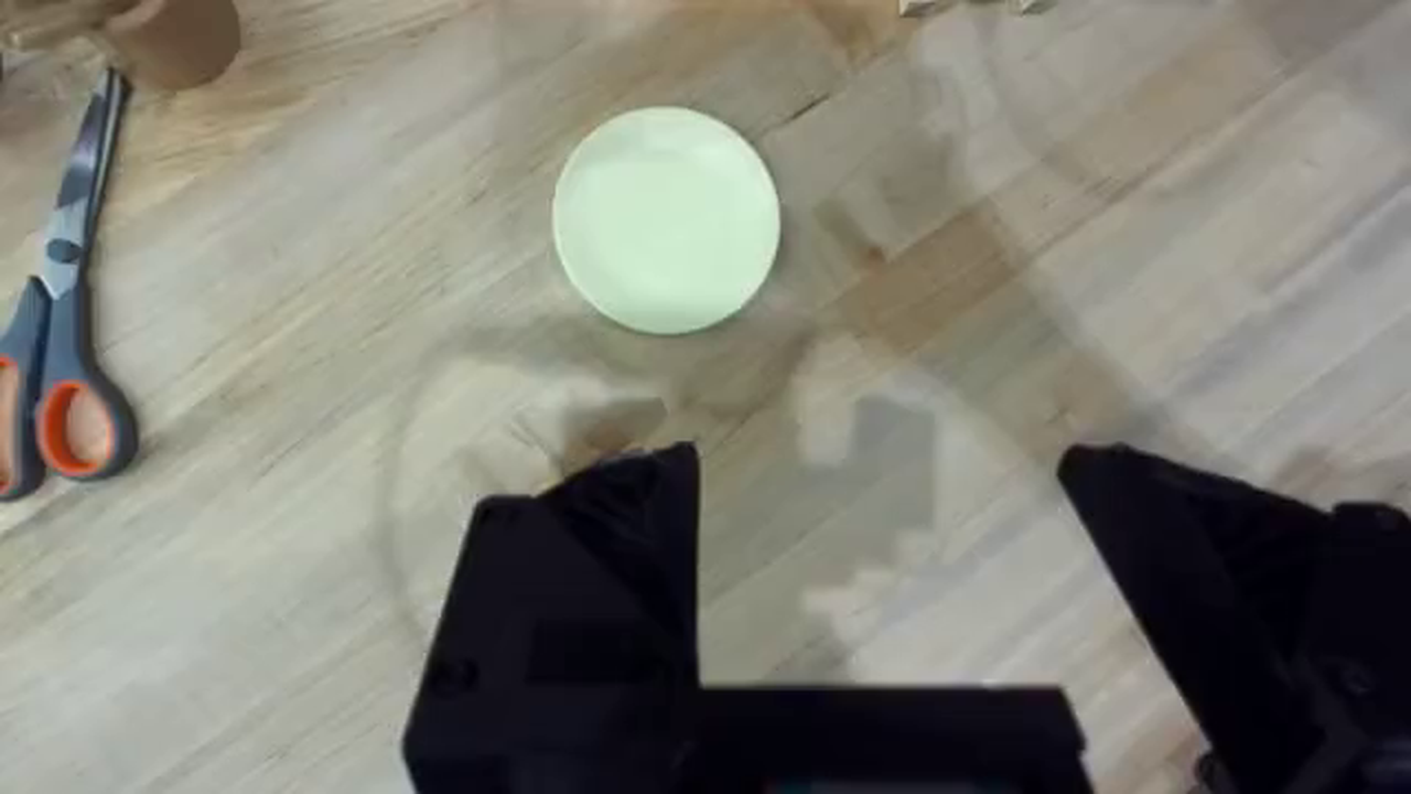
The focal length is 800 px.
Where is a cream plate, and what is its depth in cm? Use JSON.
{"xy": [666, 221], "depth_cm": 41.0}
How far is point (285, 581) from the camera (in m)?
0.394
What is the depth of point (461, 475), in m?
0.403
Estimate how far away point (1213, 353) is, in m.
0.441
